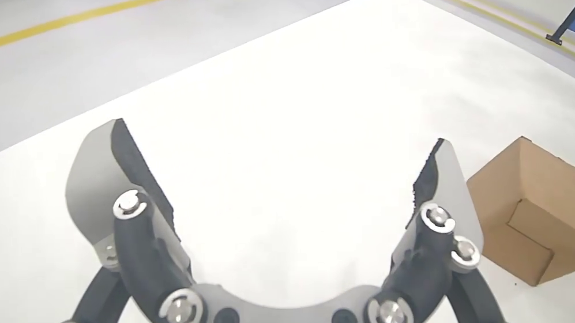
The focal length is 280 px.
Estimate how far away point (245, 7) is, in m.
1.859
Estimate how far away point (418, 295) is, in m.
0.065
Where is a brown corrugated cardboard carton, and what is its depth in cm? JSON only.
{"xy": [544, 217], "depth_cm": 19.7}
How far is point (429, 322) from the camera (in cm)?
20.1
